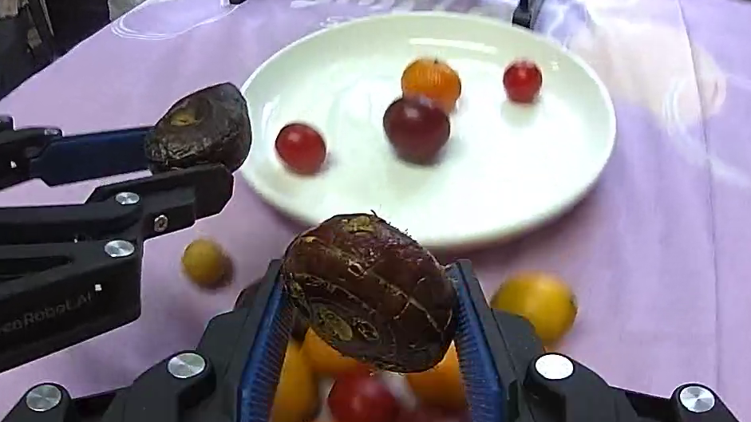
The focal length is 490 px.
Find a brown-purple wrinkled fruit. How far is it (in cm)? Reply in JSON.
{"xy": [370, 293], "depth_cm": 9.5}
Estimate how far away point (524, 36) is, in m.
0.380
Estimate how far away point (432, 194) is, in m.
0.289
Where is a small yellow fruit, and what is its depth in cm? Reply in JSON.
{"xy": [204, 262], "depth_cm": 24.7}
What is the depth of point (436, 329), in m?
0.098
